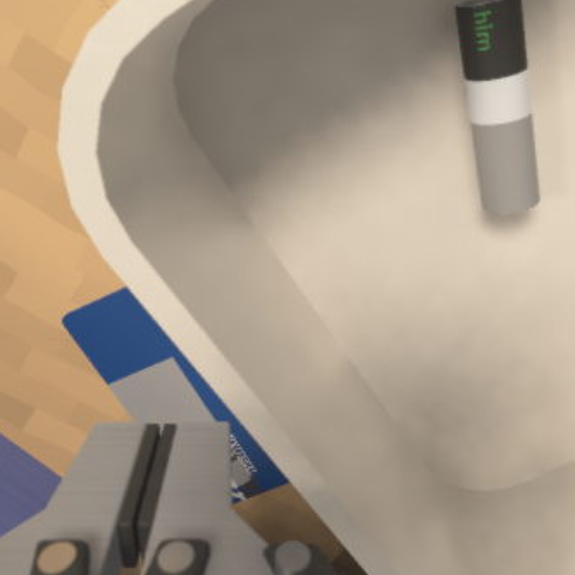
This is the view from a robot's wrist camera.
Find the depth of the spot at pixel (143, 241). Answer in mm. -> 103
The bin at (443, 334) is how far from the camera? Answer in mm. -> 182
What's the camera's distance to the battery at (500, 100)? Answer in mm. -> 135
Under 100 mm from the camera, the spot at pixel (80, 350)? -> no
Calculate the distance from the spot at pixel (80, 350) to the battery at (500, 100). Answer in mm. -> 136
